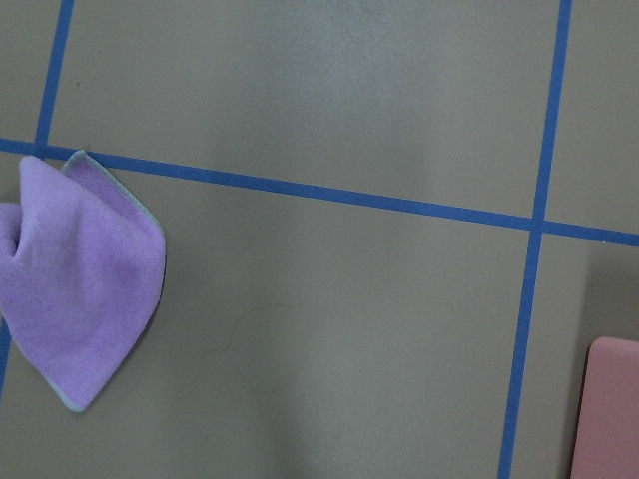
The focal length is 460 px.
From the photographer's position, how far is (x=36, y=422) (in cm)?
35.5

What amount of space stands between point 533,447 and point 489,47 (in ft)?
1.060

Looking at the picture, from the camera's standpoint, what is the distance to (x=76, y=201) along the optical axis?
303 mm

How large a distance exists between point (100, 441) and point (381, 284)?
250mm

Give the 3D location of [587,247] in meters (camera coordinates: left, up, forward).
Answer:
(-0.215, -0.008, 0.372)

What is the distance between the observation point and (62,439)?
35.5 cm

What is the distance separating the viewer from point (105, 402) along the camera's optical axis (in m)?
0.357

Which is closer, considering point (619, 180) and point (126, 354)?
point (126, 354)

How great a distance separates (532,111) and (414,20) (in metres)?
0.121

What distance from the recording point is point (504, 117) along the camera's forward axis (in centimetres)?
37.3

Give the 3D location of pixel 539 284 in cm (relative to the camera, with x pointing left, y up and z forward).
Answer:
(-17.5, -3.8, 37.0)

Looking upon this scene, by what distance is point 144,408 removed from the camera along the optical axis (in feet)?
1.174

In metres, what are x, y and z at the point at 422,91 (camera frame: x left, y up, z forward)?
(-0.082, 0.118, 0.372)

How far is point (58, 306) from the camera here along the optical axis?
0.300 meters

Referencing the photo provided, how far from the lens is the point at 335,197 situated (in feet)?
1.206

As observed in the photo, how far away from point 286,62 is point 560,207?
0.820 feet

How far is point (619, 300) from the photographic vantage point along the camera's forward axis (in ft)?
1.218

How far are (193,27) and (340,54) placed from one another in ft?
0.394

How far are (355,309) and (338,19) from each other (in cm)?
23.4
